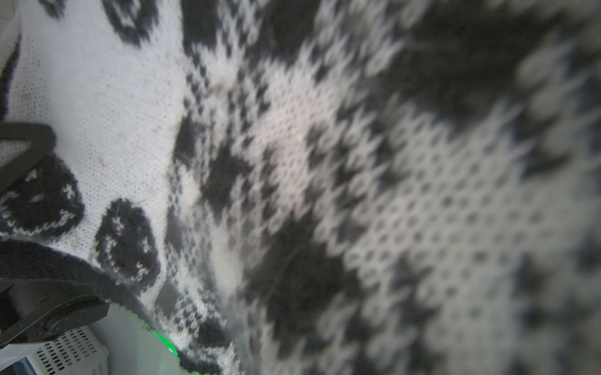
Q: depth from camera for the point at x=108, y=32
Use a full sentence.
A: Looking through the camera, the point at x=108, y=32 is about 10.0 centimeters away.
Q: How far away from the viewer does the point at x=137, y=76 sit? Use a full sentence.
A: The point at x=137, y=76 appears at a camera distance of 10.1 centimeters.
Q: Tell me the distance from the camera to the point at x=171, y=255. Use a full sentence.
A: In this image, the depth of the point at x=171, y=255 is roughly 12.8 centimeters.
Q: Which object has the greater depth, the point at x=185, y=36 or the point at x=100, y=220? Use a full sentence.
A: In terms of distance to the camera, between the point at x=185, y=36 and the point at x=100, y=220 the larger belongs to the point at x=100, y=220.
Q: Depth reading at the point at x=193, y=77? Use a full sentence.
A: The camera depth at the point at x=193, y=77 is 10.4 centimeters.
